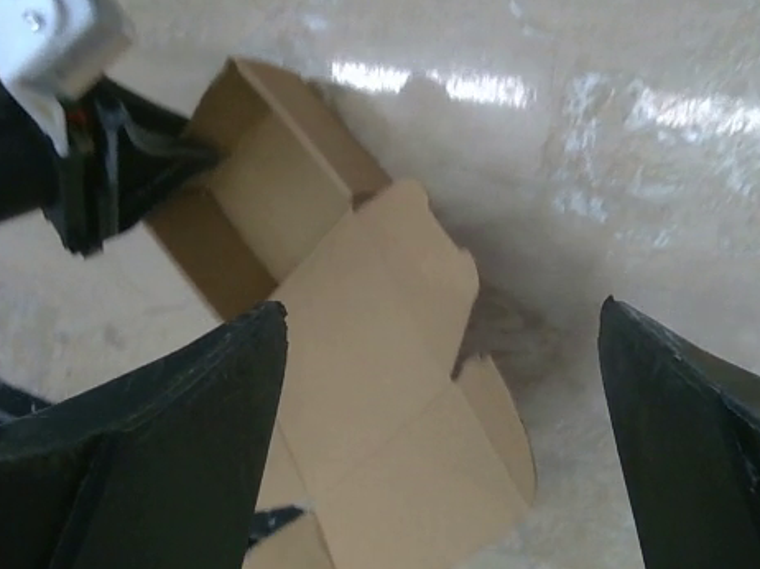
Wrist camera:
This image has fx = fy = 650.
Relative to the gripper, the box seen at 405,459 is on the left.
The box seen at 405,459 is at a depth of 27.8 centimetres.
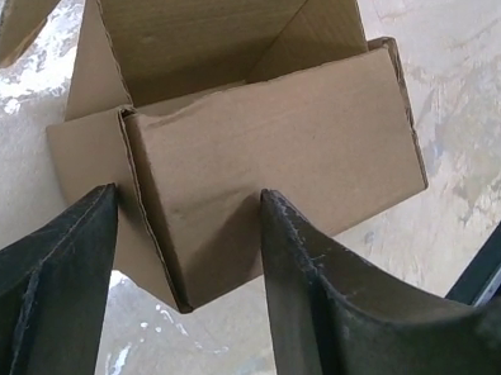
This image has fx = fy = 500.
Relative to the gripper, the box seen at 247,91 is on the right.
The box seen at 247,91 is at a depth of 14.9 centimetres.
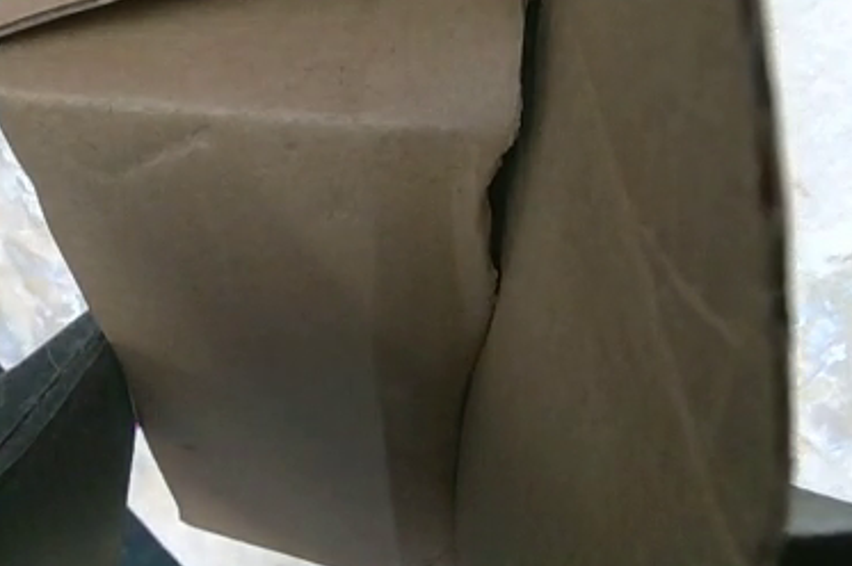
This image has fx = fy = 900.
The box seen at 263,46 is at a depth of 9.1 centimetres.
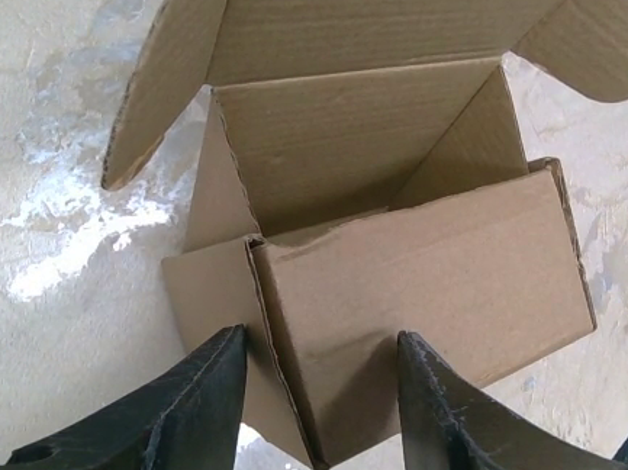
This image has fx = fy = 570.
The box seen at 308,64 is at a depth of 14.6 centimetres.
